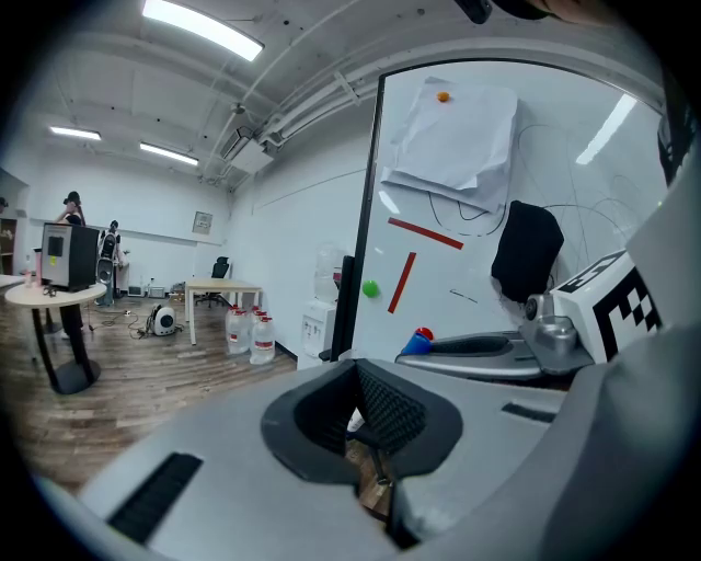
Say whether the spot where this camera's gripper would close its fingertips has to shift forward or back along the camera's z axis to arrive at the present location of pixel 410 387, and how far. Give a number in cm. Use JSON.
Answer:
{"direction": "back", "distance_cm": 4.6}

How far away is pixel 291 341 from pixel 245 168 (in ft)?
10.394

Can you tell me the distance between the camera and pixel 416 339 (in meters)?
0.128

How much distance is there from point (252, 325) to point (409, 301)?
6.706 ft

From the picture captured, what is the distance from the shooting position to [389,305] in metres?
0.271

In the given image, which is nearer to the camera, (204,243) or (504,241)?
(504,241)

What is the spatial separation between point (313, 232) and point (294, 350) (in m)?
1.404

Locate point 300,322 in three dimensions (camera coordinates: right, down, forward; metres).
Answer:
(-0.587, 0.491, 1.793)

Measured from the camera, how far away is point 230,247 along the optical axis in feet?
10.859

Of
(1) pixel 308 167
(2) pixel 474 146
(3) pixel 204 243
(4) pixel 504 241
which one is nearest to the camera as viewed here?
(4) pixel 504 241

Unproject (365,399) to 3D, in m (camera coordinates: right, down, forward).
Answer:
(0.008, 0.073, 0.087)

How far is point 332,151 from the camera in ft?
5.473

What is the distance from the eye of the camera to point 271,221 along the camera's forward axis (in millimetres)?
2284

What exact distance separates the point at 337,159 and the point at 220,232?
12.074 feet

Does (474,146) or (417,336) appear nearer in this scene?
(417,336)

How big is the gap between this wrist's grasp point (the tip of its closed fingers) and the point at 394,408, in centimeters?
4.7

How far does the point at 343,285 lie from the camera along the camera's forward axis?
0.307 metres

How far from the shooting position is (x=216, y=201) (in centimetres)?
324.0

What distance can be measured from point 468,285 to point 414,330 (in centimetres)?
10.6

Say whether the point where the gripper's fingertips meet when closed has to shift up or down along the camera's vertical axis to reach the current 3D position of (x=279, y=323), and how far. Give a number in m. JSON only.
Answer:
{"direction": "down", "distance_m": 0.533}

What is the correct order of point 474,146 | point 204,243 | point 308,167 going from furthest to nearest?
point 204,243 → point 308,167 → point 474,146

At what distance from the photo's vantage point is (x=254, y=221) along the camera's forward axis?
2.628m

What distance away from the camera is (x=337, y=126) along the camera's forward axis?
1.654 metres

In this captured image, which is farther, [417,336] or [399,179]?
[399,179]

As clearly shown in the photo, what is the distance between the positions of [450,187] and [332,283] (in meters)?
1.162

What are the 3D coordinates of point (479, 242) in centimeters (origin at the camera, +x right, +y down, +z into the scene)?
(18.3, -5.3, 20.3)

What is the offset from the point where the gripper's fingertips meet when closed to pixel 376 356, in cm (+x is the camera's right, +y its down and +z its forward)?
(3.4, 8.4, 16.6)
